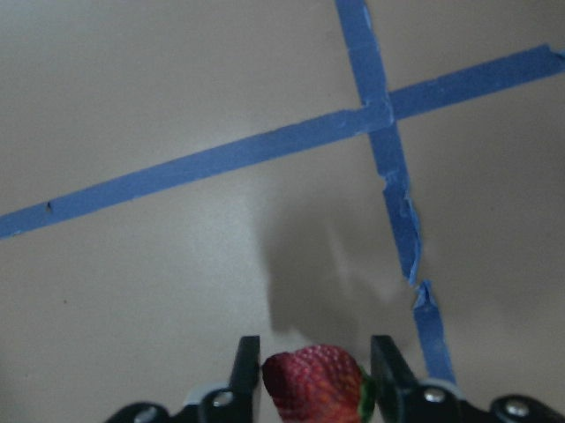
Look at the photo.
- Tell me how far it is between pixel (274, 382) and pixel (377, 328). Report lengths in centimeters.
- approximately 4.6 cm
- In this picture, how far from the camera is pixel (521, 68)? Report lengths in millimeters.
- approximately 127 mm
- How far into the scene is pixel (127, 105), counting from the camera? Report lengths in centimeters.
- approximately 15.3 cm
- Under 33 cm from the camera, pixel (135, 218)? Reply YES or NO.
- YES
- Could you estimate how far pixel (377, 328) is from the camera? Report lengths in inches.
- approximately 6.2 in
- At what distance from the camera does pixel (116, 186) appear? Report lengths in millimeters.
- approximately 162 mm
